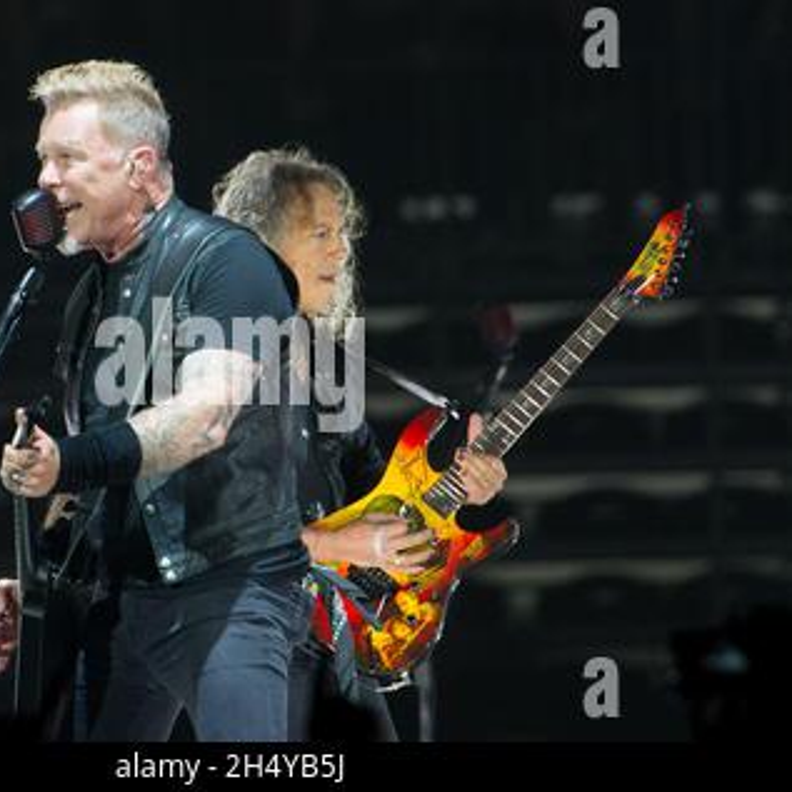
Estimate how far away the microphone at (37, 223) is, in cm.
678.1
